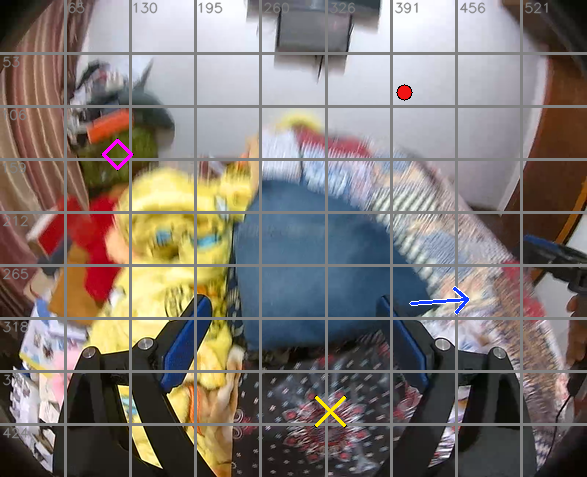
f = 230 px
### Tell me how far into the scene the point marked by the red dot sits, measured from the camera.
110.8 cm

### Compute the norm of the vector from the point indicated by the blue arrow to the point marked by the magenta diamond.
154.5 cm

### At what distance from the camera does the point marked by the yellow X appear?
21.1 cm

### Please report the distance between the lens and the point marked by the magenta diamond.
91.2 cm

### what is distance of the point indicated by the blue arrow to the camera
30.5 cm

